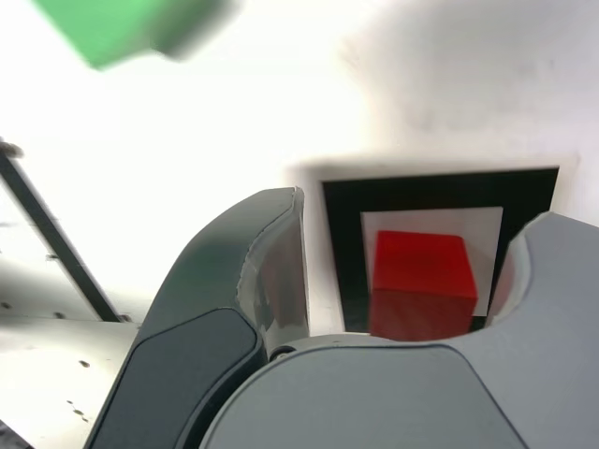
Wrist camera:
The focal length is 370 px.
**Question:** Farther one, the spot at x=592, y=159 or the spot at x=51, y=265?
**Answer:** It's the spot at x=51, y=265.

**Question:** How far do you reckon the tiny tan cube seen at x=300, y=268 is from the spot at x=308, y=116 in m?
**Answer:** The camera can't see the tiny tan cube from here.

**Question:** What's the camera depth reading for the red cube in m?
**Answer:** 0.151 meters from the camera.

